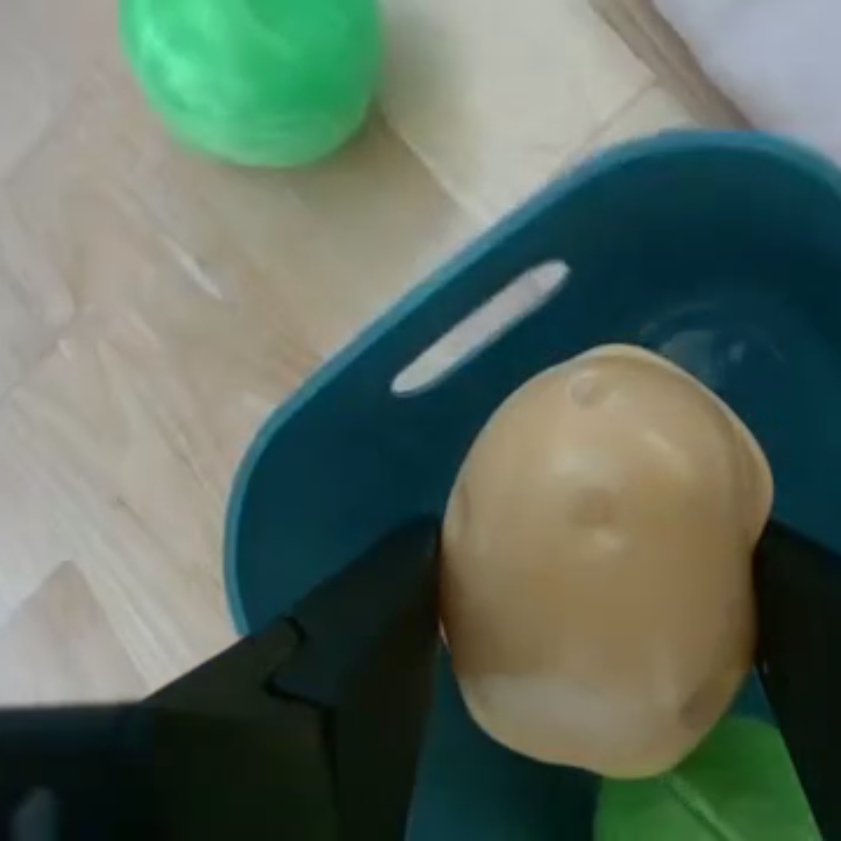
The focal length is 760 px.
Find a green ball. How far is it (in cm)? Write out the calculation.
Location: (255, 68)
Edge pixels: (141, 82), (372, 82)
Size in pixels = 372 − 141 = 231 px
Real size ≈ 4.3 cm
Depth = focal length × real size / size in pixels = 760 × 4.3 / 231 = 14.1 cm
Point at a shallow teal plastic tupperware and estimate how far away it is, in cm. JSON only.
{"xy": [706, 225], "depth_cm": 11.8}
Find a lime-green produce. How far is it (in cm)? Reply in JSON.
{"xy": [727, 797], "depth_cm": 11.7}
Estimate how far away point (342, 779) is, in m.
0.063
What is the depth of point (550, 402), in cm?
10.0
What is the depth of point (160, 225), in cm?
19.3
